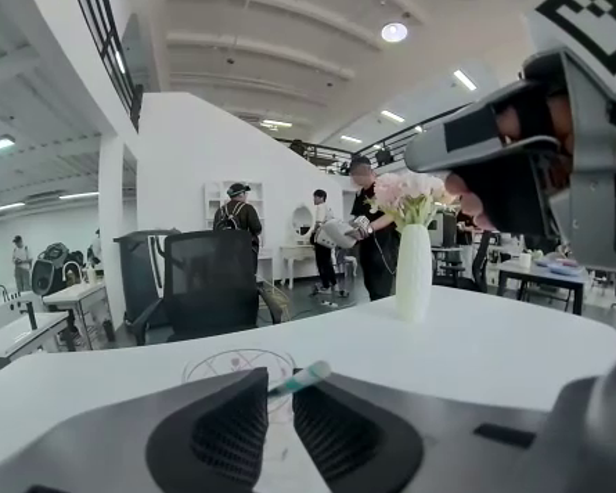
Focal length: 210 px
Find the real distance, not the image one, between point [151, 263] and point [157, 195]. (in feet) 5.7
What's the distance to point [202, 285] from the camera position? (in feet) 3.3
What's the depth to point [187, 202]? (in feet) 10.4
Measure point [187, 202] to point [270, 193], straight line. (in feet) 5.0
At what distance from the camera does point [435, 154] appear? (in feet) 0.5
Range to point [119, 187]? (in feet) 6.9
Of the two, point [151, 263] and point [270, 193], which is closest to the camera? point [151, 263]
